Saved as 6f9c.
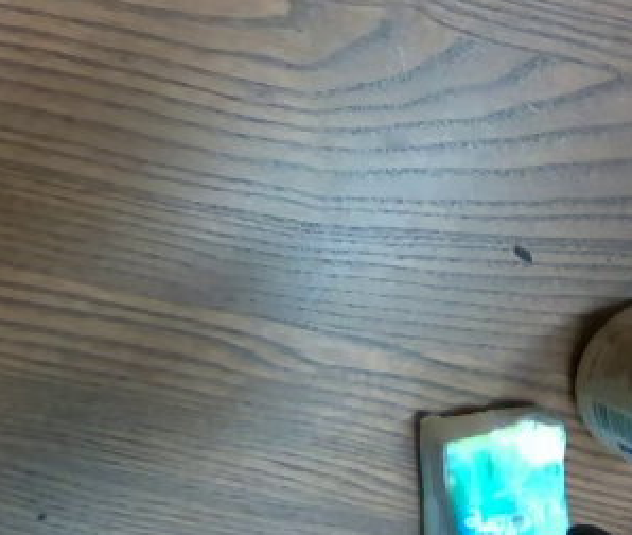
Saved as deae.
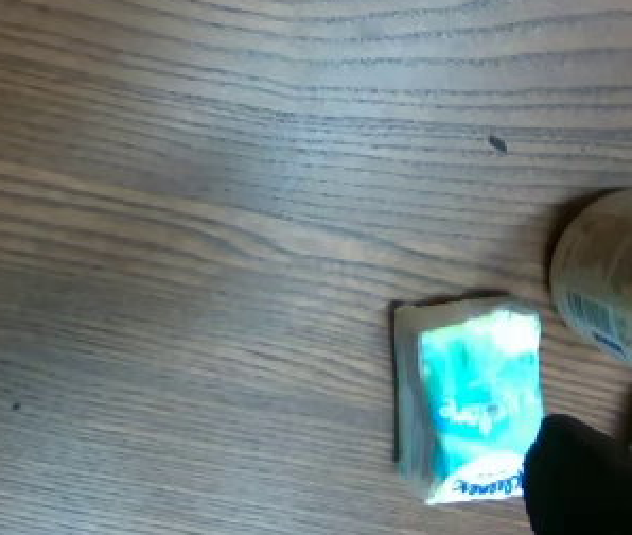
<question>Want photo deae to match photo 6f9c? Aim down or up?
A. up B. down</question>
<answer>A</answer>
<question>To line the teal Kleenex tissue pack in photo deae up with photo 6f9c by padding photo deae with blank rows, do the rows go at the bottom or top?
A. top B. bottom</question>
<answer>A</answer>
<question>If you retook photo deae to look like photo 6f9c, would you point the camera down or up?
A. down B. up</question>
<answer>B</answer>
